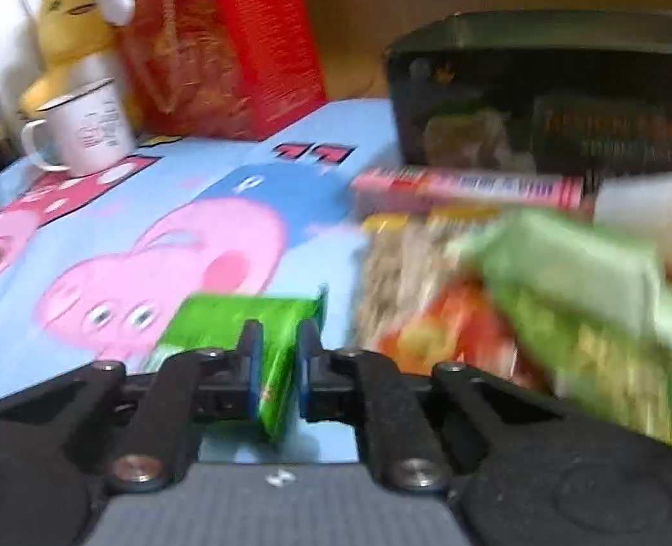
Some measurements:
Prompt: Where along the depth axis is the pink stick box located at [467, 185], counting from the camera (millimeters)?
Response: 221 mm

Prompt: Next, the distance between the pink stick box located at [467, 185] and the small white cup snack located at [653, 204]. Report lengths in millimeters.
Response: 91 mm

Prompt: Which of the larger green packet located at [588, 313] and the dark open tin located at [588, 90] is at the greater distance from the camera?
Response: the dark open tin

Prompt: distance camera the surface at [550, 178]
Report lengths in millimeters.
Response: 207 mm

Prompt: Let me know the depth of the surface at [155, 156]. Report lengths in millimeters.
Response: 440 mm

Prompt: how far away is the small white cup snack located at [653, 204] from the camera in this shot
Report lengths in millimeters.
Response: 156 mm

